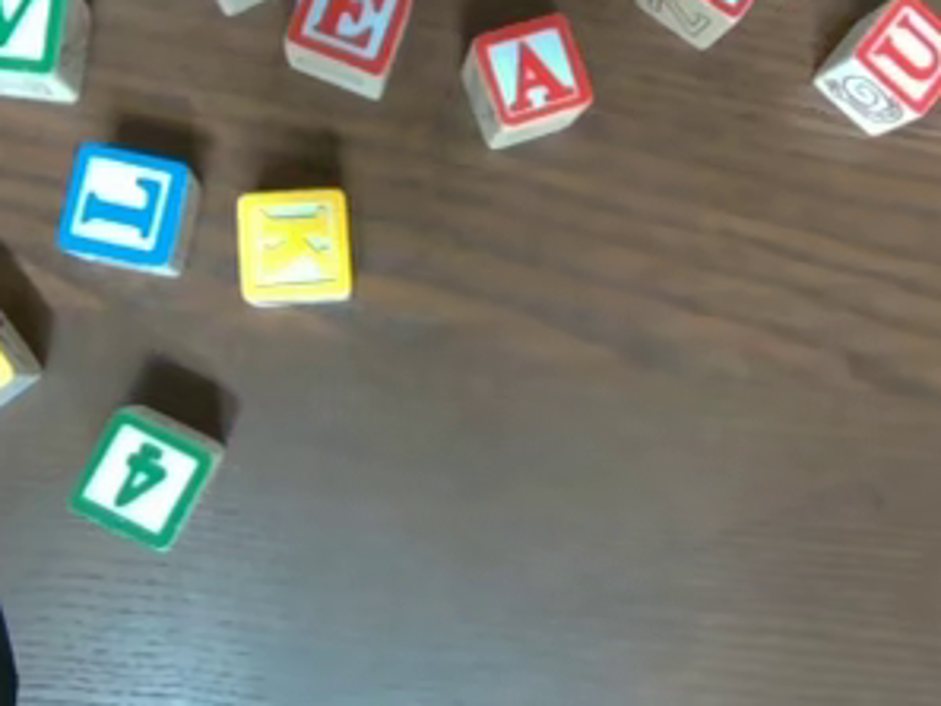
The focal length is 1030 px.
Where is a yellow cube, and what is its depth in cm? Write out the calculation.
Location: (289, 220)
Endpoints: (239, 248), (350, 248)
Apparent size = 350 − 239 = 111 px
True size ≈ 3.1 cm
Distance from the camera = focal length × true size ÷ apparent size = 1030 × 3.1 ÷ 111 = 28.8 cm
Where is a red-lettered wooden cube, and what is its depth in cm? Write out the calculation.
Location: (895, 61)
Endpoints: (854, 33), (935, 103)
Apparent size = √((935 − 854)² + (103 − 33)²) = 107 px
True size ≈ 3.4 cm
Distance from the camera = focal length × true size ÷ apparent size = 1030 × 3.4 ÷ 107 = 32.7 cm
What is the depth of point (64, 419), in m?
0.304
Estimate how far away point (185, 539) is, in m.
0.306
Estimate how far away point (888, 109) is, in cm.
33.1
